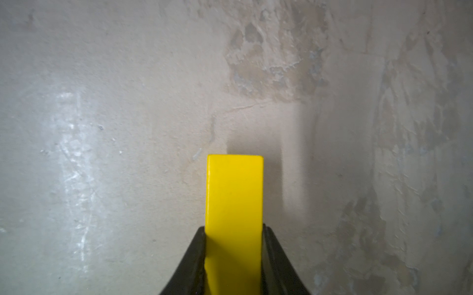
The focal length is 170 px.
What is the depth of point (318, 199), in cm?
13.6
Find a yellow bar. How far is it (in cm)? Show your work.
Location: (234, 209)
Opposite edges: (205, 224), (262, 225)
Apparent size = √((262 − 205)² + (225 − 224)²) = 57 px
Physical size ≈ 3.0 cm
Distance from the camera = focal length × physical size / apparent size = 170 × 3.0 / 57 = 8.9 cm
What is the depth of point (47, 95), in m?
0.100
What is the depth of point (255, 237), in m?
0.086
